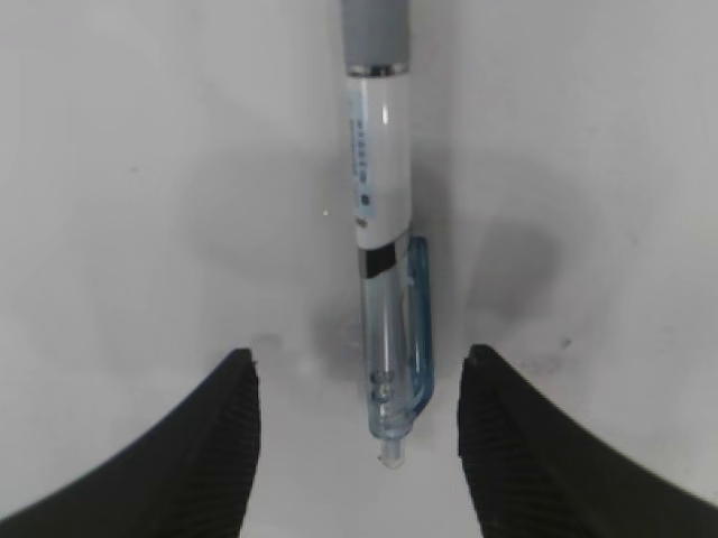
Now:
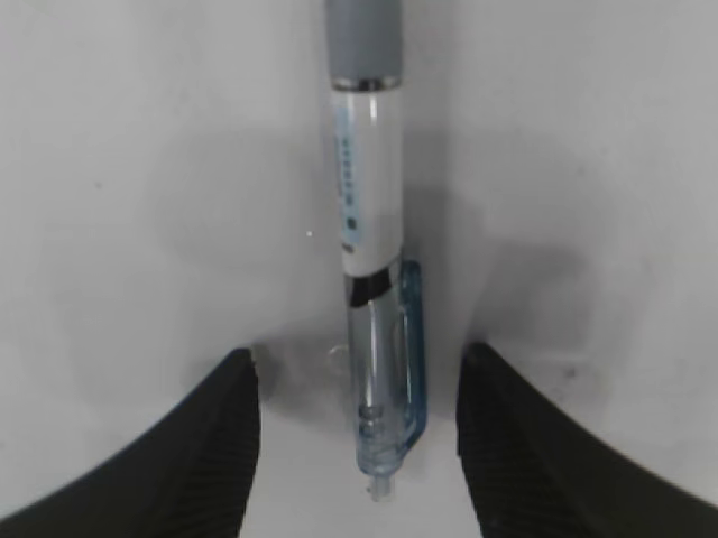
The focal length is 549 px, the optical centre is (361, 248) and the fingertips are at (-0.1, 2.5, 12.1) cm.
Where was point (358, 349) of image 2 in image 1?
[370, 318]
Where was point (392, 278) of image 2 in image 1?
[401, 251]
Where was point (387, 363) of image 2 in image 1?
[397, 332]
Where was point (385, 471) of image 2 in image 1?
[395, 435]
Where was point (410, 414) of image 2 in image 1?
[418, 381]
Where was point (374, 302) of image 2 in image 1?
[385, 273]
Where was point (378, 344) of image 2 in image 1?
[389, 313]
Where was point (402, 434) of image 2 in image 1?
[411, 400]
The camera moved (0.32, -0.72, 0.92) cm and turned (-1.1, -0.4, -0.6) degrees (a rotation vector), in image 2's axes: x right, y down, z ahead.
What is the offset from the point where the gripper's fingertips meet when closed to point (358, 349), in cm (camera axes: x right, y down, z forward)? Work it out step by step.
Match in image 1: (370, 318)
Lens distortion: small
Without the rotation = (370, 318) rotated by (1.1, 0.4, 0.6) degrees = (373, 307)
Disparity in y = 307 - 349 = -42 px
Pixels from centre = 307 - 248 = 59 px
Depth = (focal length * move down - pixels from centre * move ahead) / disparity = (549 * (-0.72) - 59 * 0.92) / (-42) = (-395.28 - 54.28) / (-42) = -449.56 / (-42) = 10.7 cm
Right of the camera = (x - centre x) * depth / focal length = (358 - 361) * 10.7 / 549 = -0.1 cm
Down from the camera = (y - centre y) * depth / focal length = (349 - 248) * 10.7 / 549 = 2.0 cm
From the fingertips = (right, down, depth) - fingertips = (-0.1, 2.0, 10.7) - (-0.1, 2.5, 12.1) = (0.0, -0.5, -1.4) cm
If I closed now, would that point be between the fingertips? maybe
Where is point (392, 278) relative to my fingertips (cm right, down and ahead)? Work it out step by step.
Match in image 1: (401, 251)
Lens distortion: small
Without the rotation = (401, 251) rotated by (1.1, 0.4, 0.6) degrees = (405, 241)
Disparity in y = 241 - 278 = -37 px
Pixels from centre = 241 - 248 = -7 px
Depth = (focal length * move down - pixels from centre * move ahead) / disparity = (549 * (-0.72) - (-7) * 0.92) / (-37) = (-395.28 - (-6.44)) / (-37) = -388.84 / (-37) = 10.5 cm
Right of the camera = (x - centre x) * depth / focal length = (392 - 361) * 10.5 / 549 = 0.6 cm
Down from the camera = (y - centre y) * depth / focal length = (278 - 248) * 10.5 / 549 = 0.6 cm
From the fingertips = (right, down, depth) - fingertips = (0.6, 0.6, 10.5) - (-0.1, 2.5, 12.1) = (0.7, -1.9, -1.6) cm
If I closed now, would that point be between the fingertips? no
